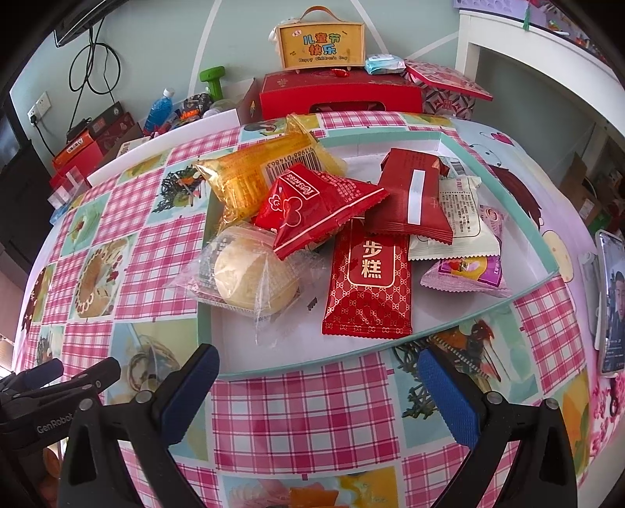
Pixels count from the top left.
Operator: I want to know how far the spot at (x=457, y=413) is from the camera. Answer in inches. Just the number.
Robot: 2.6
Operator: Judging from the image, how far is the spot at (x=117, y=194) from the spot at (x=475, y=217)? Answer in inches. Just the number.
Robot: 18.7
Operator: Measure how far the spot at (x=508, y=324) and the spot at (x=207, y=360) are from each other. Answer in inches. Just the number.
Robot: 8.1
Operator: What's the range from the camera to the spot at (x=508, y=324)? Answer in inches. Just the number.
Robot: 5.7
Operator: Could you estimate how far the spot at (x=207, y=360) is from the camera? Answer in inches. Just the number.
Robot: 3.5
